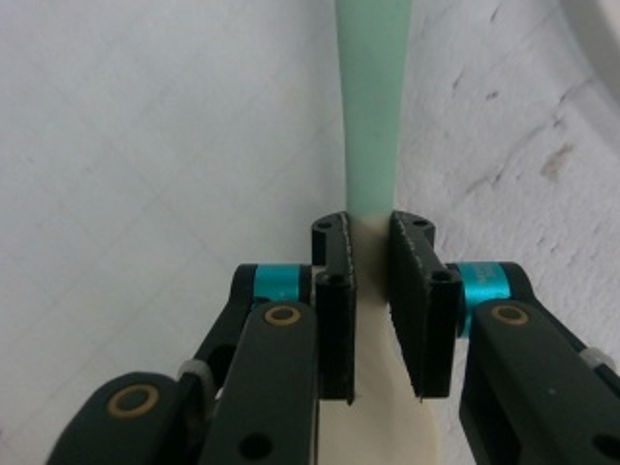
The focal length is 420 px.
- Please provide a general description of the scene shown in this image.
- A black two-jawed gripper with teal accents is positioned around a long utensil that is pale green at one end and cream at the other. The utensil lies over a whitish surface with faint lines and some dark marks. Part of a pale, curved object is visible at the upper right corner.
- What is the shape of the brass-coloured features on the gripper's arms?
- Circular rings.
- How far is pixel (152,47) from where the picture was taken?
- In this image, the depth of pixel (152,47) is roughly 121 mm.
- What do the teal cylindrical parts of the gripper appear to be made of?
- They appear to be made of coloured metal.
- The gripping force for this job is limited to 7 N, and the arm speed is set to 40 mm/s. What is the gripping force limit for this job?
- 7 N.
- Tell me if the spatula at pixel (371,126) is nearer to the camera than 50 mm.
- Nope
